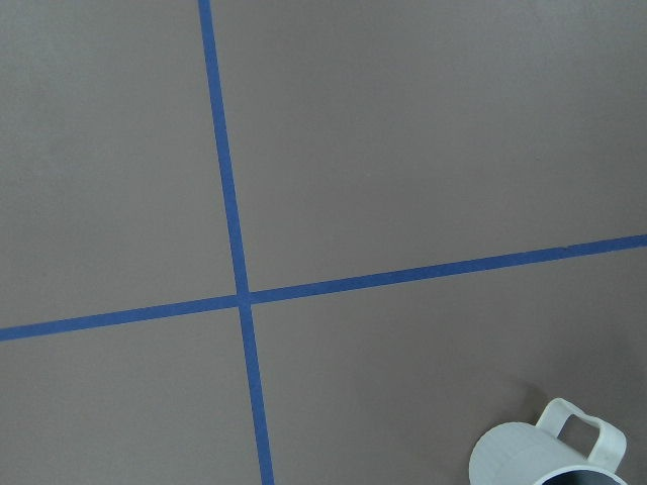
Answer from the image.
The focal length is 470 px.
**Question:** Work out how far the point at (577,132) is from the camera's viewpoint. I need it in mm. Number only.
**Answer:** 391

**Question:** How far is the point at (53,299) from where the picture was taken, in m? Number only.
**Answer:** 0.383

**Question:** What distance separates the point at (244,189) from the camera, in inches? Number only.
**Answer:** 15.3

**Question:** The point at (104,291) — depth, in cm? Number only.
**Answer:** 38.4

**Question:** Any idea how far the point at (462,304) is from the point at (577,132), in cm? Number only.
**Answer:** 17.3

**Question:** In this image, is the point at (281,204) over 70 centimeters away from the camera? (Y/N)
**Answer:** N

